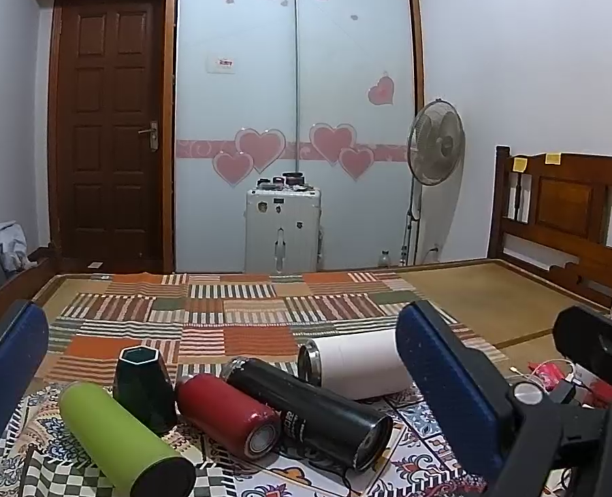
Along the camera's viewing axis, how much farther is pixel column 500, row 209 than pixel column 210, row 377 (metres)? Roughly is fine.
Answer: Depth difference is 1.4 m.
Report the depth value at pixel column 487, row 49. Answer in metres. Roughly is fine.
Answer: 1.8 m, roughly.
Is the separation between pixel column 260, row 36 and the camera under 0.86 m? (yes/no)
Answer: no
